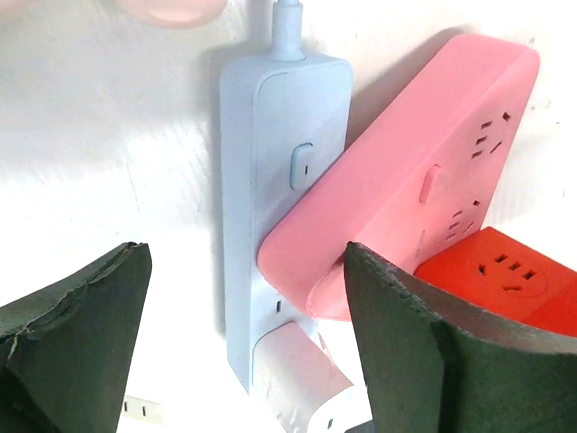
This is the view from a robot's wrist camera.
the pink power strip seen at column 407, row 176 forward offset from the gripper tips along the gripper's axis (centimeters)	2
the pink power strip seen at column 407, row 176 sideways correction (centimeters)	right: 6
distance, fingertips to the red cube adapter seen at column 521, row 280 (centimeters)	12
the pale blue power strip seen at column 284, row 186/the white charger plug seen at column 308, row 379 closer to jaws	pale blue power strip
